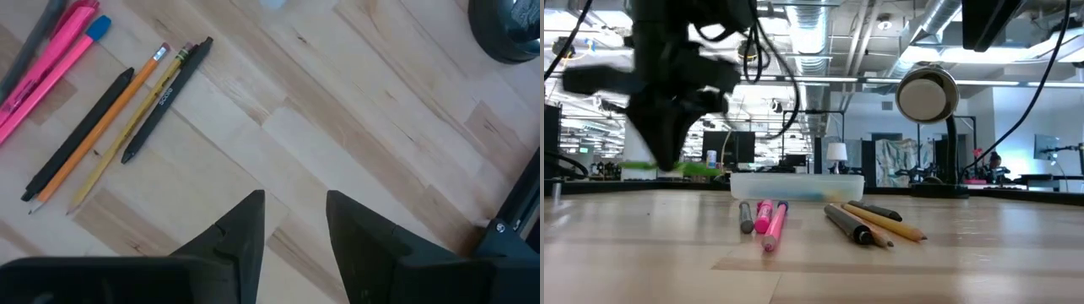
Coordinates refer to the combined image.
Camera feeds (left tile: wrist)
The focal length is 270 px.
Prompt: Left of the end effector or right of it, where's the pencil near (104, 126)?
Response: left

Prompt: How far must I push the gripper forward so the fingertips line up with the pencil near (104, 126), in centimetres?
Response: 14.5 cm

